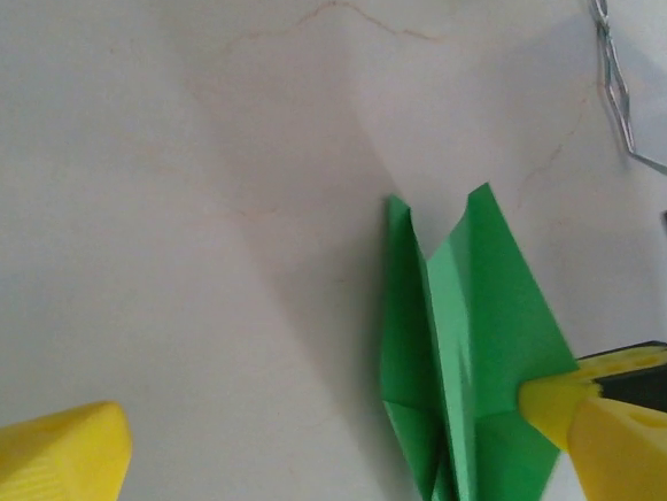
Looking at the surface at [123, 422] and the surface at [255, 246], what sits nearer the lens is the surface at [123, 422].
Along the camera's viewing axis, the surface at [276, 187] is 7.3 inches out.
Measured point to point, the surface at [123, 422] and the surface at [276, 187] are 4.5 inches apart.
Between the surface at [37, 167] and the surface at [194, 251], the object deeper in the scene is the surface at [194, 251].
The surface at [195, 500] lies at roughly 6.2 inches from the camera.
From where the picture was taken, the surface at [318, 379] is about 7.4 inches away.
